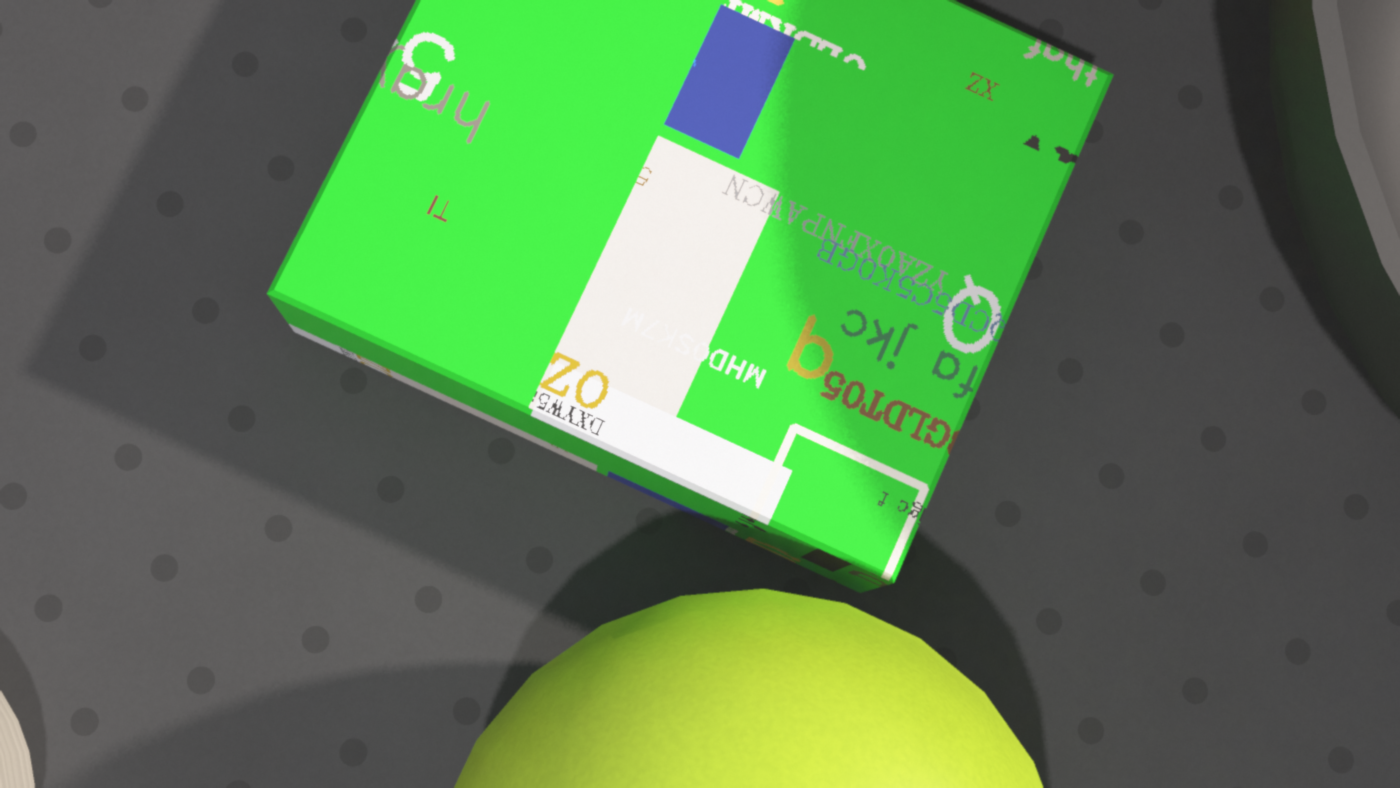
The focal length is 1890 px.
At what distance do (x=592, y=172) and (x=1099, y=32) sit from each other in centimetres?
9.1

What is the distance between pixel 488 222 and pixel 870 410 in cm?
5.7

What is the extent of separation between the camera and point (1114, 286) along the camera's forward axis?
0.954ft

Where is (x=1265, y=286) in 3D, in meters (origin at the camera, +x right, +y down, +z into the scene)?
(0.087, -0.017, 0.293)

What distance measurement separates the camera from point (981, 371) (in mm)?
257

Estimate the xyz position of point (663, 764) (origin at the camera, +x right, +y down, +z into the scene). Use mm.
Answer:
(-4, 41, 207)

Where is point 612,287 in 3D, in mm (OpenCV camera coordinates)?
(-12, -14, 255)

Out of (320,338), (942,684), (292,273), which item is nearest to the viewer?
(942,684)

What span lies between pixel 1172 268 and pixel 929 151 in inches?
2.10

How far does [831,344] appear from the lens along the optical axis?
256 mm

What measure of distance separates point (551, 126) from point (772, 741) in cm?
9.4

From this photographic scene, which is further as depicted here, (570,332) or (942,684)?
(570,332)

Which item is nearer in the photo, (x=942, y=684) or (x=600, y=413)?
(x=942, y=684)

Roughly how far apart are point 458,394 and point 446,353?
14 mm

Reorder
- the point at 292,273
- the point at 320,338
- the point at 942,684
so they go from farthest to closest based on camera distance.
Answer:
1. the point at 320,338
2. the point at 292,273
3. the point at 942,684

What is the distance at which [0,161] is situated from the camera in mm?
280

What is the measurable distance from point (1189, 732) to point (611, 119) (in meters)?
0.124

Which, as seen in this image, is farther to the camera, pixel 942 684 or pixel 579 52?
pixel 579 52

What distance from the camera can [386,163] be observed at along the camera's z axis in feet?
0.836

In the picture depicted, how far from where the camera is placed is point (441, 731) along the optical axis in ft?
0.895

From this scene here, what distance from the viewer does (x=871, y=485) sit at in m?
0.253

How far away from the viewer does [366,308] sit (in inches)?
9.91

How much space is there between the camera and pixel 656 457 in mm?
252
